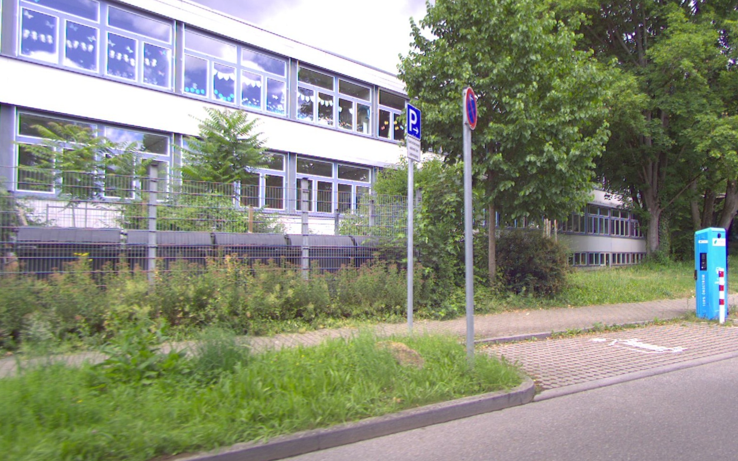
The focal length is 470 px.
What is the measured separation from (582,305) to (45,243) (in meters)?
9.95

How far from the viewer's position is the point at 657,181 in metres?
21.6

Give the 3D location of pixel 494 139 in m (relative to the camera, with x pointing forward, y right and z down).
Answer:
(9.23, 2.50, -1.73)

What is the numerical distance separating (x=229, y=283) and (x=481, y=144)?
6148 millimetres

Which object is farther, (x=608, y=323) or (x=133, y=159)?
(x=133, y=159)

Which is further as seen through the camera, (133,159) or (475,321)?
(133,159)

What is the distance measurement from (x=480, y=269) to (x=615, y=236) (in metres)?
37.6

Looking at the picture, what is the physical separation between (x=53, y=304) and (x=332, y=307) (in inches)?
150

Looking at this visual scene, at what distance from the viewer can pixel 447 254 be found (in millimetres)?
10369

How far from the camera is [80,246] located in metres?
7.20

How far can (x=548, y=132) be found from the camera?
27.9ft

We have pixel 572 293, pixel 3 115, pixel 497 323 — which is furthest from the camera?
pixel 3 115

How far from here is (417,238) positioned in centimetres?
853

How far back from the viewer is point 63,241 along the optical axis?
709 centimetres

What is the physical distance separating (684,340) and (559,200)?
11.8 feet

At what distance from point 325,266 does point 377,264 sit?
39.7 inches

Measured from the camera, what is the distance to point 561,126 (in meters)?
8.46

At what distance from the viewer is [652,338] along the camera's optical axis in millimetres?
6854

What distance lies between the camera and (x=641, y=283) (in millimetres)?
12736

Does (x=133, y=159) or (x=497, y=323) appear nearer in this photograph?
(x=497, y=323)

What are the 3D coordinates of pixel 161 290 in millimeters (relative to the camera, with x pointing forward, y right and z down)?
(6693, -2875, 804)

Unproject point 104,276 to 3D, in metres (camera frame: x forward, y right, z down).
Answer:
(6.89, -3.75, 0.63)

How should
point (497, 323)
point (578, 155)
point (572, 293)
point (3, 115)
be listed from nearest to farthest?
point (497, 323) → point (578, 155) → point (572, 293) → point (3, 115)
